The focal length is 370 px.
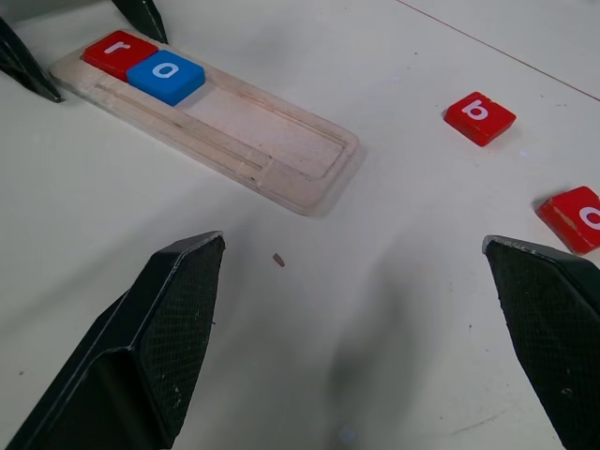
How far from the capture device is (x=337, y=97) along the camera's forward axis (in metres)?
0.231

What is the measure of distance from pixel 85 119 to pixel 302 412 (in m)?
0.176

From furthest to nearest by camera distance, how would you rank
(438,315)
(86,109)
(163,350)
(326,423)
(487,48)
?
(487,48)
(86,109)
(438,315)
(326,423)
(163,350)

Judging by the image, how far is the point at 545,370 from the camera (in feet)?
0.245

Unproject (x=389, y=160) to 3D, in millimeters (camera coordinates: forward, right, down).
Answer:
(205, 52, -35)

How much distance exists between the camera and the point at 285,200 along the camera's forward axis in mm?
180

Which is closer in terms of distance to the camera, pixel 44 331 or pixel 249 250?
pixel 44 331

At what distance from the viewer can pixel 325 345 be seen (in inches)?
5.53

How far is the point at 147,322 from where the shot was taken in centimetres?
6.1

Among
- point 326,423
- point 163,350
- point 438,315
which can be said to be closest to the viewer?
point 163,350

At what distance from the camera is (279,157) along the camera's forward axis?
0.642 feet

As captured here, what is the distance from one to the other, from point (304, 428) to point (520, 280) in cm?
8.3

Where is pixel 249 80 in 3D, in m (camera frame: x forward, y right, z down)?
(0.229, -0.028, -0.090)

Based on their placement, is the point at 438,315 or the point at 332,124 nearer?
the point at 438,315

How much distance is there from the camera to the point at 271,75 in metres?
0.234

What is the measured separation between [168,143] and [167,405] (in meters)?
0.151

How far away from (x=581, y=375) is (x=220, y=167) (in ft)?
0.525

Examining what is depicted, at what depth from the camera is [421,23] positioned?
0.988 ft

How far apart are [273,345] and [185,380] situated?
6.6cm

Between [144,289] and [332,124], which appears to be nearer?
[144,289]

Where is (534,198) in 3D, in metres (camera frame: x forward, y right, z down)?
(0.205, 0.133, -0.015)

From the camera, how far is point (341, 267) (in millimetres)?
163

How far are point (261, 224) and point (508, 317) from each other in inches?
4.23
